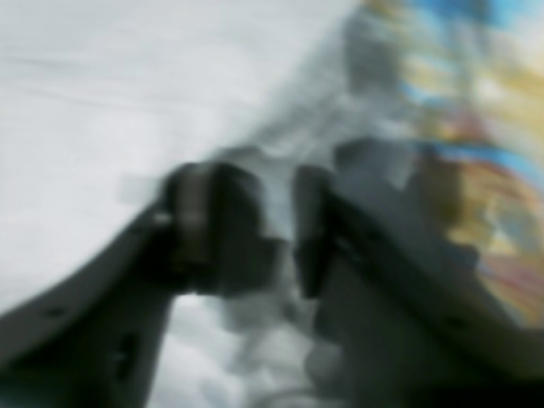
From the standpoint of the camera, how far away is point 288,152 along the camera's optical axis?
0.370ft

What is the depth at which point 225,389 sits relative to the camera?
0.135m

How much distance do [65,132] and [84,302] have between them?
10.2 centimetres

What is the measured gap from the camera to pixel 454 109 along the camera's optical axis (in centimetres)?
11.9

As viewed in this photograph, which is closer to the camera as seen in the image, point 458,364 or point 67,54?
point 458,364

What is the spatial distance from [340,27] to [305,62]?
0.056 feet

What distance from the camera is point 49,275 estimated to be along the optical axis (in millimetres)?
137

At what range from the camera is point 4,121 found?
12.7 cm

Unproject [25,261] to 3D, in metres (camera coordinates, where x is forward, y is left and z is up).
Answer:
(0.138, 0.116, -0.027)

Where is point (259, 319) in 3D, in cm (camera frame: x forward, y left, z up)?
(12.5, 0.5, -4.7)

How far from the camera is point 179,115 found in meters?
0.124

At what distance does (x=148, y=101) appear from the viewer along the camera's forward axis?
12.3cm

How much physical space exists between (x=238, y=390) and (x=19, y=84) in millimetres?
161

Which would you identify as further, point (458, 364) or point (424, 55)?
point (424, 55)

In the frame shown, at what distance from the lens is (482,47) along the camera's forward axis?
0.377 ft

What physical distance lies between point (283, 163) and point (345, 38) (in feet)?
0.173

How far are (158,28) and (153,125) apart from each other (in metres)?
0.037

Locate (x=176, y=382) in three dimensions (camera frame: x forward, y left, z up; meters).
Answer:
(0.140, 0.044, -0.083)

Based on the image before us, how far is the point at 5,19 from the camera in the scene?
12.0 centimetres
